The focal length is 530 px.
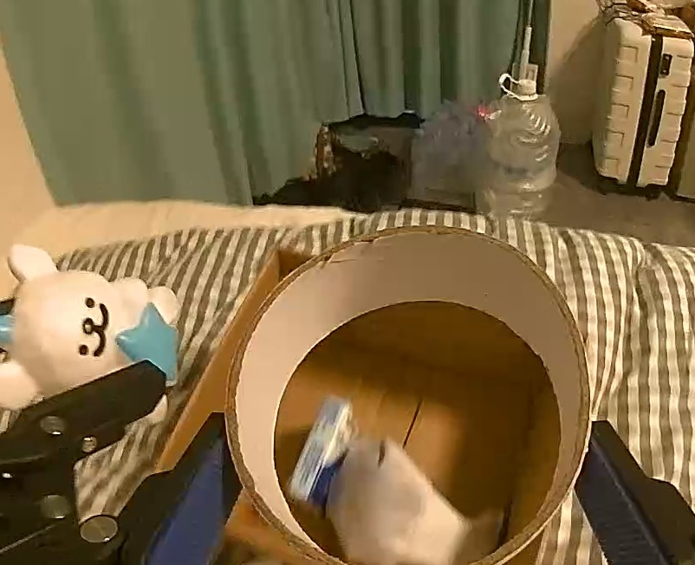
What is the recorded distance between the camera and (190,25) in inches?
47.55

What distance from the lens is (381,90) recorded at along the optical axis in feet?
7.256

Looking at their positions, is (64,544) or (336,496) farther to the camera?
(336,496)

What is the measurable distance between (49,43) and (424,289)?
3.220 ft

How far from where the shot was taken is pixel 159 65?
3.718 feet

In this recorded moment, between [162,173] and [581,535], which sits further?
[162,173]

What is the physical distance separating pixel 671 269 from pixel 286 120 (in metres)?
1.520

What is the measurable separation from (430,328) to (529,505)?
13.7 centimetres

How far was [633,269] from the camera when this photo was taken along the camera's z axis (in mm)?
467

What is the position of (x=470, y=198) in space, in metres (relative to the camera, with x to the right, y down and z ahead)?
(0.418, -0.291, 1.780)

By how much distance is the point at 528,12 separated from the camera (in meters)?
1.819

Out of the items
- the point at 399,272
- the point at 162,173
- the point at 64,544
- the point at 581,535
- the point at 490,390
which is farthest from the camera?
the point at 162,173

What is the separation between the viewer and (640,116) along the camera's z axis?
5.040ft

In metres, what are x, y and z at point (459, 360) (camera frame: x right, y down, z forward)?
(0.081, 0.056, 0.378)

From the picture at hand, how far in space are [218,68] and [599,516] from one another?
4.803ft

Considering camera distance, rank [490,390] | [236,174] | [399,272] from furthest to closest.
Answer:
[236,174] > [490,390] > [399,272]

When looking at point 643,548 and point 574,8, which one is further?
point 574,8

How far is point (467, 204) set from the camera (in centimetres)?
177.7

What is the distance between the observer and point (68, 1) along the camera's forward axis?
2.677ft

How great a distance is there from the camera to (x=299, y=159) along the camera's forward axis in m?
1.905

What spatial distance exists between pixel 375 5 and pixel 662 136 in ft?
4.041

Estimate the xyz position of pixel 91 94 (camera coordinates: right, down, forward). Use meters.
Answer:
(-0.527, -0.371, 0.943)

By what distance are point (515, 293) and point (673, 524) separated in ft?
0.216
